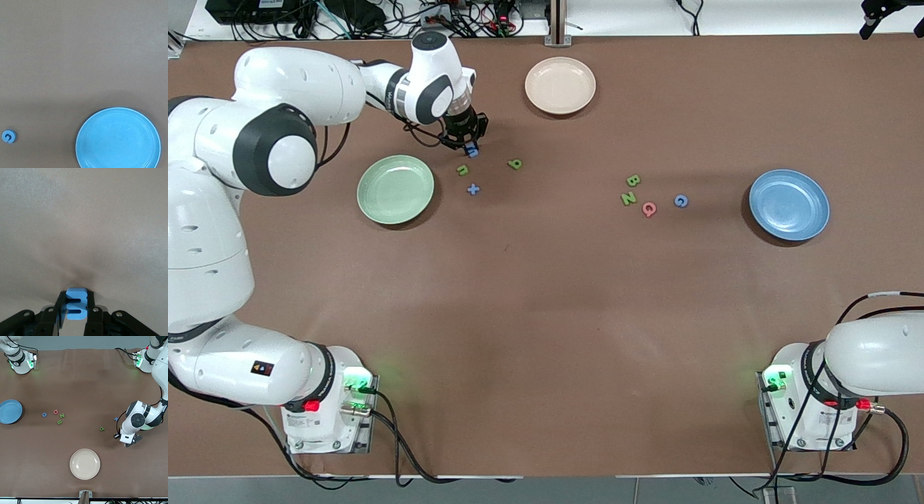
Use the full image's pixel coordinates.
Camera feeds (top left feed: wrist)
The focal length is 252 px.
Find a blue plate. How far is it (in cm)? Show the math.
Pixel: (117, 146)
Edge pixels: (75, 147), (161, 147)
Size in pixels = 161 - 75 = 86 px
True size ≈ 19.9 cm
Distance from the camera = focal length · true size / size in pixels = 252 · 19.9 / 86 = 58.3 cm
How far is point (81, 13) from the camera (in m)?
0.547
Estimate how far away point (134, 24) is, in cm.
54.9
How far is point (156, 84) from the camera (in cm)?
57.5
